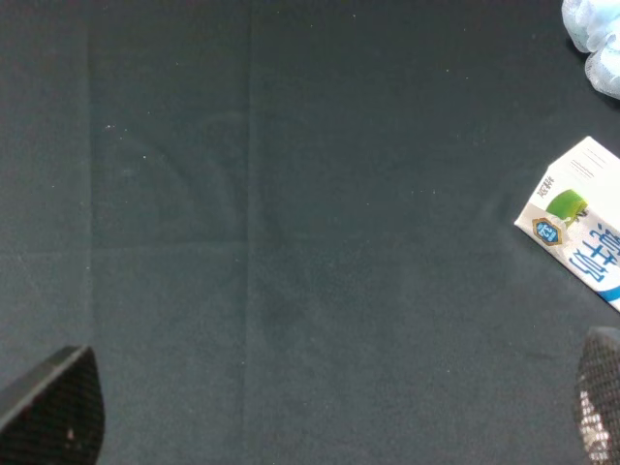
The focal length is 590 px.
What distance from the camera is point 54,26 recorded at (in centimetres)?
49.6

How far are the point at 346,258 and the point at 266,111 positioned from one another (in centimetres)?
13.9

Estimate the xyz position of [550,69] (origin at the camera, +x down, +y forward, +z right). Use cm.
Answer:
(-12.9, 47.8, 19.4)

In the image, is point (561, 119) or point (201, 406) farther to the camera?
point (561, 119)

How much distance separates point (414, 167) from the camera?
0.425 metres

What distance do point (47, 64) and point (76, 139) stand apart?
0.084 m

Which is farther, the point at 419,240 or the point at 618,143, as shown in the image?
the point at 618,143

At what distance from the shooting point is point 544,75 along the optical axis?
475 mm

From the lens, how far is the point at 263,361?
348mm

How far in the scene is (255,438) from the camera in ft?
1.071

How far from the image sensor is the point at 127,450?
0.322 m

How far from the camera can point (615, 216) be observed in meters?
0.332

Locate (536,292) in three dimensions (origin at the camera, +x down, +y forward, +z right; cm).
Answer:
(3.9, 37.5, 14.3)

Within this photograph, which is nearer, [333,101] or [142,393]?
[142,393]

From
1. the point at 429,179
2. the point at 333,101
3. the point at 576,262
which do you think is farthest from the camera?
the point at 333,101

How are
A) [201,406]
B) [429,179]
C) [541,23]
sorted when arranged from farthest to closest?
1. [541,23]
2. [429,179]
3. [201,406]

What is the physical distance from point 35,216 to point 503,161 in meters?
0.328

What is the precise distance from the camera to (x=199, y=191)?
0.411 meters

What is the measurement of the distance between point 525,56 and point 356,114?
155 mm

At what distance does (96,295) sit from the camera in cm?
36.9

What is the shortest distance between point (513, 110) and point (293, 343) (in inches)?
9.89

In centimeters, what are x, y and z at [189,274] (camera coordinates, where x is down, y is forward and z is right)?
(2.9, 37.8, -7.7)

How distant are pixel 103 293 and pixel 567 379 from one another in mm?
284
